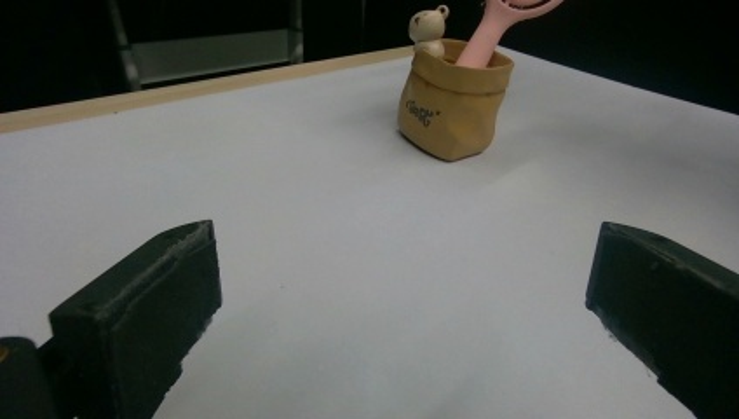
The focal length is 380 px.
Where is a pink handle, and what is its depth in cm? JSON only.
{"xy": [488, 35], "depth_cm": 28.8}
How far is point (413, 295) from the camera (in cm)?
19.9
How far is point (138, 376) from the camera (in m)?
0.060
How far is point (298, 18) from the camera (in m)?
1.777
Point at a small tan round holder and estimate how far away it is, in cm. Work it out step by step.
Position in the image: (452, 95)
Edges: (406, 85), (496, 114)
Span in pixels = √((496 − 406)² + (114 − 85)²) = 95 px
Actual span ≈ 7.5 cm
Depth = focal length × actual span ÷ span in pixels = 380 × 7.5 ÷ 95 = 30.0 cm
